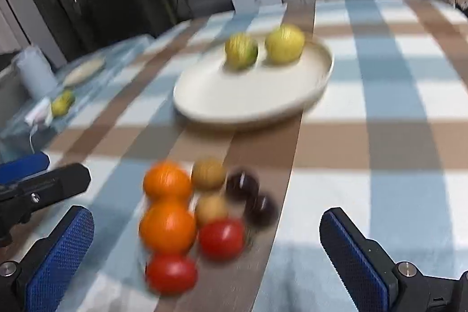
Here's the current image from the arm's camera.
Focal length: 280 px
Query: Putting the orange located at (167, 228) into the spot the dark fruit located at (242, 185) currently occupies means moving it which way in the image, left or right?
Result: Right
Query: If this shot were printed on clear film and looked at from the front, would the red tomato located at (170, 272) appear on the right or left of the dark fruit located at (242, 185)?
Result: Left
